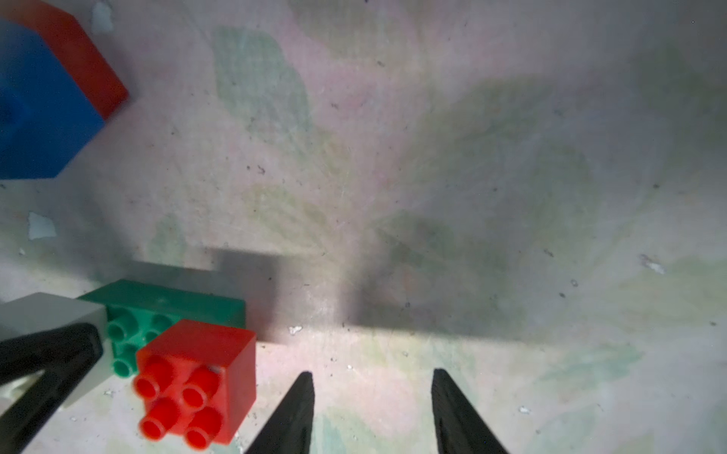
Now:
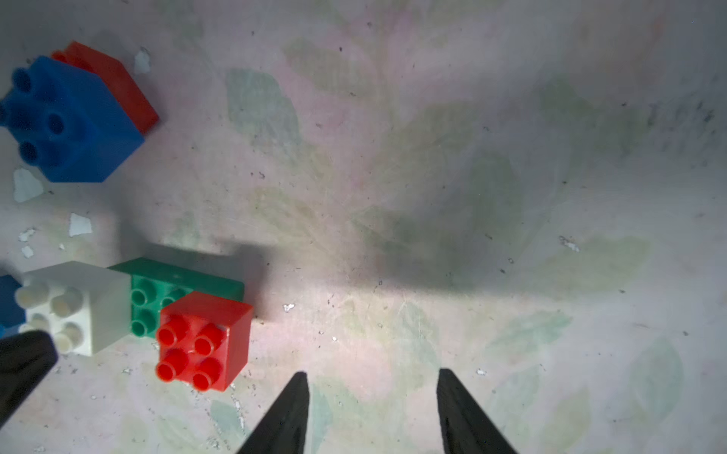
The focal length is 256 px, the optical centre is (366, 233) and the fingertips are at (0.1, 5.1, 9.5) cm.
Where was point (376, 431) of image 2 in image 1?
out of view
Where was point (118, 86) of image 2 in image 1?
[69, 50]
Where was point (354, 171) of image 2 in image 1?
[379, 167]
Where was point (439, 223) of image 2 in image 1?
[486, 234]
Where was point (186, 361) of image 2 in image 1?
[177, 412]
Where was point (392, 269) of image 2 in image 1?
[423, 289]
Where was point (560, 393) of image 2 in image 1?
[618, 437]
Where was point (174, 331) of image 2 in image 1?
[155, 381]
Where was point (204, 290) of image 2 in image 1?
[194, 316]
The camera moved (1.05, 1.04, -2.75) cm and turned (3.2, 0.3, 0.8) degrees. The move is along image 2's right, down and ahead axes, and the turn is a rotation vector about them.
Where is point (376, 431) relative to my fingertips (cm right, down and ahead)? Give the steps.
Same point in image 1: out of view, so can't triangulate
Depth ≈ 15.6 cm
Right of the camera ≈ 0.6 cm
Down from the camera ≈ 11.2 cm
From the fingertips = (right, down, depth) − fingertips = (0.6, 11.2, 15.6) − (0.1, 5.1, 9.5) = (0.5, 6.1, 6.1) cm
Between the fingers? no
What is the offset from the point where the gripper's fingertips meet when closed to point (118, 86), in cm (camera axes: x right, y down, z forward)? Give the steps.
Same point in image 1: (69, 50)
Lens distortion: small
Without the rotation = (69, 50) rotated by (-3.2, -0.3, -0.8) degrees = (74, 74)
Parallax in x = 74 − 118 = -44 px
Pixels from centre = 74 − 366 = -292 px
Depth = (focal length × move right − pixels from centre × move ahead) ÷ parallax = (256 × 1.05 − (-292) × (-2.75)) ÷ (-44) = (268.8 − 803) ÷ (-44) = -534.2 ÷ (-44) = 12.1 cm
Right of the camera ≈ -11.8 cm
Down from the camera ≈ -6.5 cm
From the fingertips = (right, down, depth) − fingertips = (-11.8, -6.5, 12.1) − (0.1, 5.1, 9.5) = (-11.9, -11.6, 2.6) cm
Between the fingers? no
